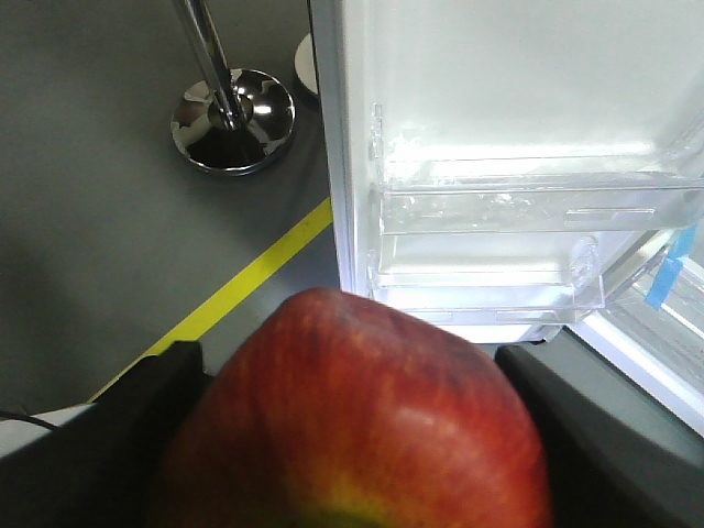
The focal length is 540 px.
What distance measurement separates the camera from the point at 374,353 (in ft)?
0.278

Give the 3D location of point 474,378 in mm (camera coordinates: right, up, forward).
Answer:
(21, -22, 90)

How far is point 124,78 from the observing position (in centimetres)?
149.3

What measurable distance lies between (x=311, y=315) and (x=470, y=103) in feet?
1.261

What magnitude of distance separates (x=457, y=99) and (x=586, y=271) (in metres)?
0.359

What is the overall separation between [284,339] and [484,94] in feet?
1.280

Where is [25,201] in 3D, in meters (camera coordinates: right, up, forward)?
(-0.767, 0.105, 1.312)

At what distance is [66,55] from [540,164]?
1507 mm

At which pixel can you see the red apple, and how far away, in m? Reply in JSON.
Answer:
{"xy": [364, 419], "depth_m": 0.078}

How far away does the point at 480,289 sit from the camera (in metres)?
0.705

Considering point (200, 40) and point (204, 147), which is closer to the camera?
point (200, 40)

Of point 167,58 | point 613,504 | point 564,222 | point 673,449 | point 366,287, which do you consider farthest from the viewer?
point 167,58

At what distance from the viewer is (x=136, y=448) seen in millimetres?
87

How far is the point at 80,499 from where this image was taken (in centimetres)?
6.8

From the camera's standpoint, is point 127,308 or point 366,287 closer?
point 366,287

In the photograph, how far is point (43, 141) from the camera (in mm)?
1399

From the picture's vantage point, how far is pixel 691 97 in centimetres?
44.1

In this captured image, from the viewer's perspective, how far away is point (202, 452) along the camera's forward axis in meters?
0.095
